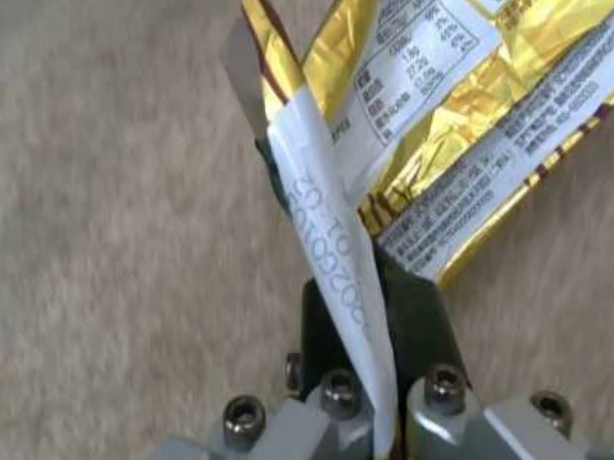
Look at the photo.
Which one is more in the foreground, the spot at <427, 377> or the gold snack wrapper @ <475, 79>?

spot at <427, 377>

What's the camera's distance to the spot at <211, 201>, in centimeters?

15.7

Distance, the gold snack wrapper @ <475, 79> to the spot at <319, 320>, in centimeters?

7.0

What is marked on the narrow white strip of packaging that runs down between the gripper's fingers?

Printed dotted numbers, like a date code

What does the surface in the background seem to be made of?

It seems to be a soft, fuzzy fabric, like carpet.

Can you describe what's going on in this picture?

A gripper with dark fingers and grey metal parts is at the bottom of the view, holding a crumpled packet. The packet is shiny gold with white panels of printed text. Behind it is a plain beige-brown surface that looks like carpet.

